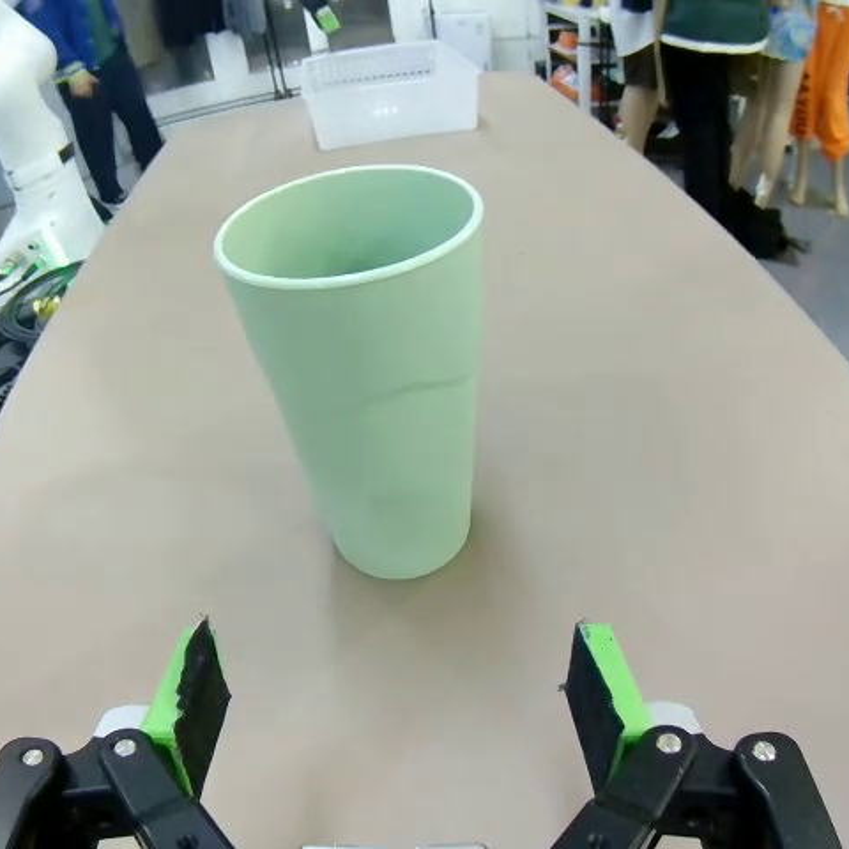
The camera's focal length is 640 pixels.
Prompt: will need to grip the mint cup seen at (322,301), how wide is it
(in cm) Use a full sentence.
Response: To grasp the mint cup seen at (322,301), the gripper must open about 7 cm.

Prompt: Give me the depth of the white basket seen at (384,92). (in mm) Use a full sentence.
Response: The white basket seen at (384,92) has a depth from the camera of 662 mm.

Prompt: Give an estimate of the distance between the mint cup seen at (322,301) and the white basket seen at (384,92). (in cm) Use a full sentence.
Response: The distance separating the mint cup seen at (322,301) and the white basket seen at (384,92) is roughly 61 cm.

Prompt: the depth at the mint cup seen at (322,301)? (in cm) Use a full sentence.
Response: From where the picture was taken, the mint cup seen at (322,301) is about 17 cm away.

